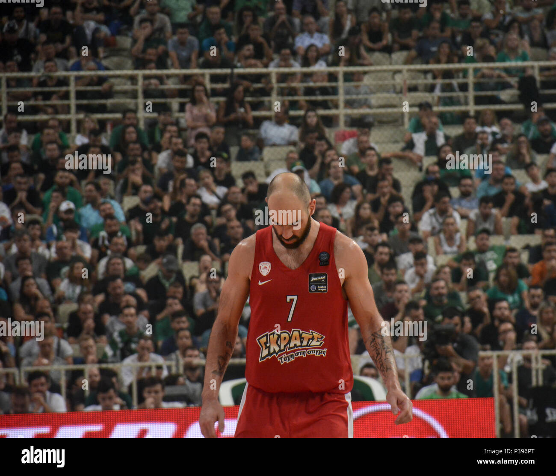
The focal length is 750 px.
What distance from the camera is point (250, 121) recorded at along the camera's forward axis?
290 inches

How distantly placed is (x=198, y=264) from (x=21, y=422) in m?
2.04

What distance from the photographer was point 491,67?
298 inches

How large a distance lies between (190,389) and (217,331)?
8.64 feet

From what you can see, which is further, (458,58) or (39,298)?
(458,58)

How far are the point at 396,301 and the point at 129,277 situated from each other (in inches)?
90.0

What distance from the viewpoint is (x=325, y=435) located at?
3191 mm

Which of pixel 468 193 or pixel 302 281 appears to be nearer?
pixel 302 281

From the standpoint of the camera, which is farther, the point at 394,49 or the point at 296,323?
the point at 394,49

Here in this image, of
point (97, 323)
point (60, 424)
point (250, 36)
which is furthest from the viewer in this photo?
point (250, 36)

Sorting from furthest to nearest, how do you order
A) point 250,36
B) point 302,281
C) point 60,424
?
point 250,36
point 60,424
point 302,281

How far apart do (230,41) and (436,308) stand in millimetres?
3572

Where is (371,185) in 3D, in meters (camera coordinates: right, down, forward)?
(0.87, -0.49, 6.97)

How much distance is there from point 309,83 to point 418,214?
1.81 metres

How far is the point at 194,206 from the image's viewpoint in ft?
22.3

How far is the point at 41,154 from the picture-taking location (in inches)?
279

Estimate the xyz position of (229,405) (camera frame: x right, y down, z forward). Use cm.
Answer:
(-36, 124, 558)

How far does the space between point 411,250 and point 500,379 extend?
1.35 metres

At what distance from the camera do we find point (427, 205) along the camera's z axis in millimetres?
6859

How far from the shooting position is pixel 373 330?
133 inches

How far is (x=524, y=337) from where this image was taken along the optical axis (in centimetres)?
623

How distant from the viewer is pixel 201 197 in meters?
6.88

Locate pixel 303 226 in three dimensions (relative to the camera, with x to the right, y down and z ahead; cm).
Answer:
(11, -5, 328)
